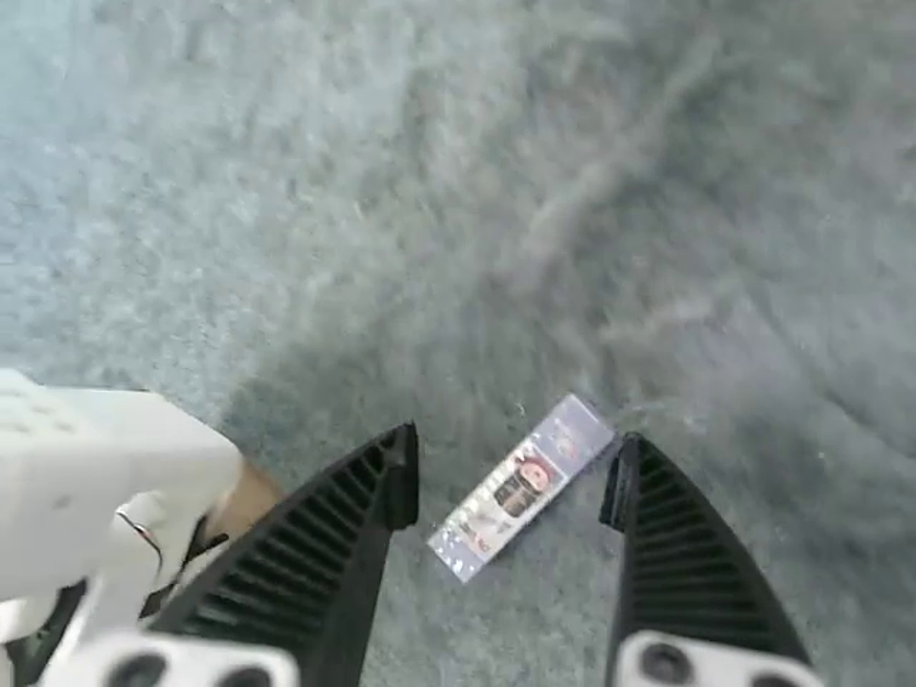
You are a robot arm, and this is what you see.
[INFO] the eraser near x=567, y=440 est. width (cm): 1.7
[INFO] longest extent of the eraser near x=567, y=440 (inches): 2.5
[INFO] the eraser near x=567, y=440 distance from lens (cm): 18.5
